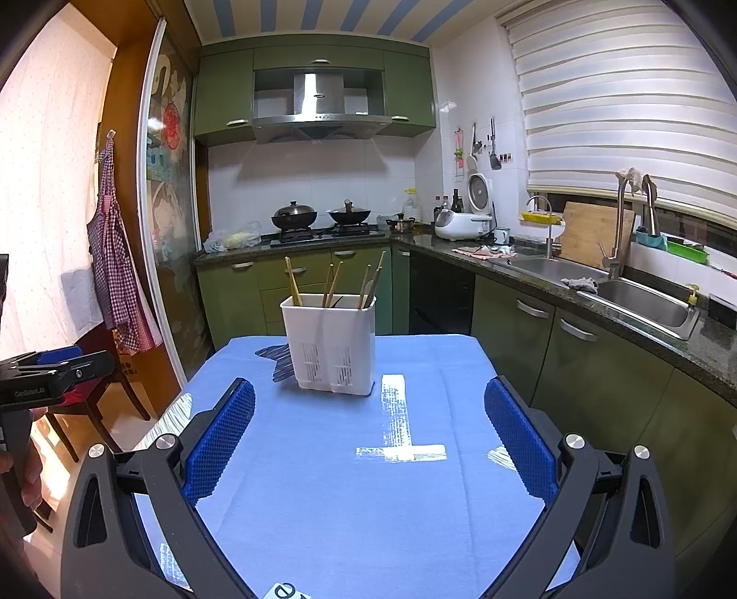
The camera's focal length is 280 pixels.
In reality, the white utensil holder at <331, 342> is 14.1 centimeters wide.
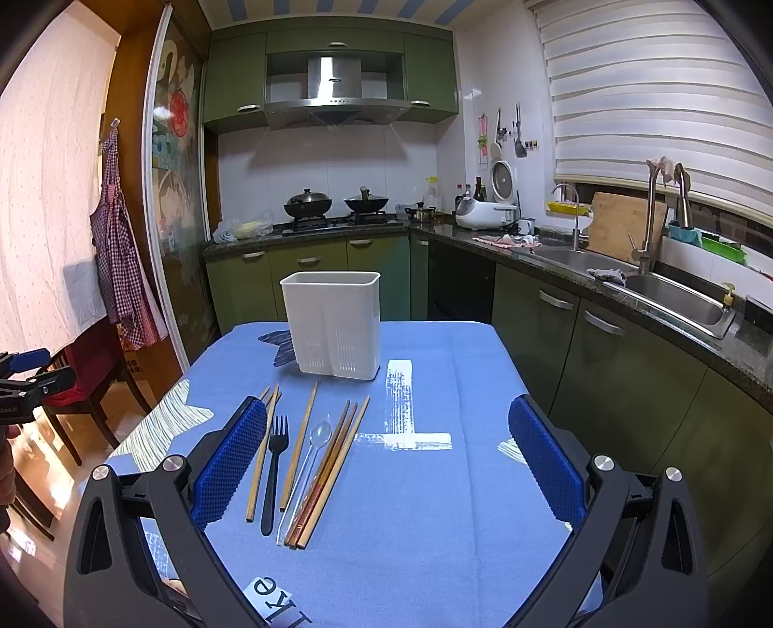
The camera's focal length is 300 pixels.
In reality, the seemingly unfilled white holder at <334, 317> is 14.1 centimeters wide.
